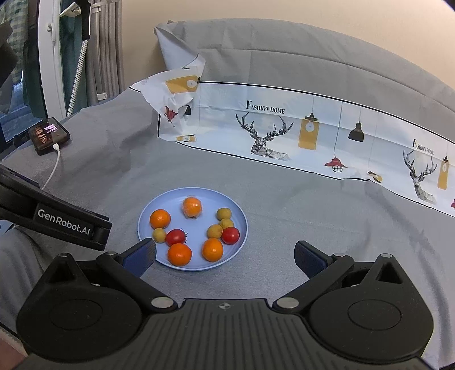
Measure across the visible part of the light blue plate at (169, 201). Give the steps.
Real size ≈ 19.4 cm
Edges: (137, 229), (247, 229)
Apparent size = 247 − 137 = 110 px
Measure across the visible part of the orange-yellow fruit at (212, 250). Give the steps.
Real size ≈ 3.3 cm
Edges: (202, 250), (223, 250)
Apparent size = 223 − 202 = 21 px
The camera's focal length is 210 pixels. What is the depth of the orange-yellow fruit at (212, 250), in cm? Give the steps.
Depth = focal length × real size / apparent size = 210 × 3.3 / 21 = 33.0 cm
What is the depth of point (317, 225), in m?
0.410
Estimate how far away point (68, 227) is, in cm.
10.5
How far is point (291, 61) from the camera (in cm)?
55.6
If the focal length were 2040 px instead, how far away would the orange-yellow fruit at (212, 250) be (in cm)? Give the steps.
Depth = focal length × real size / apparent size = 2040 × 3.3 / 21 = 320.6 cm
